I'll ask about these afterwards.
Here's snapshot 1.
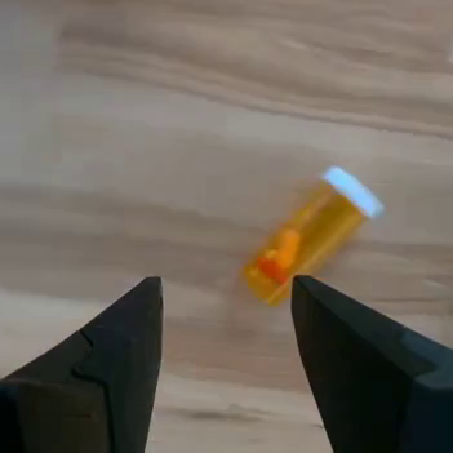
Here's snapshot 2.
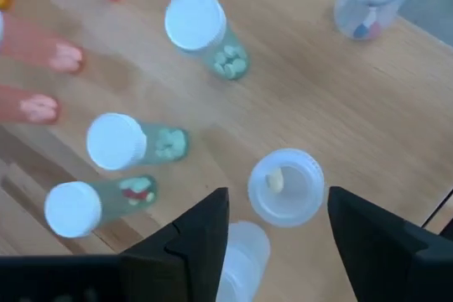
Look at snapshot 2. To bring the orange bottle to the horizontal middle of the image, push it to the right.
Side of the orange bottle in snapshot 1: right.
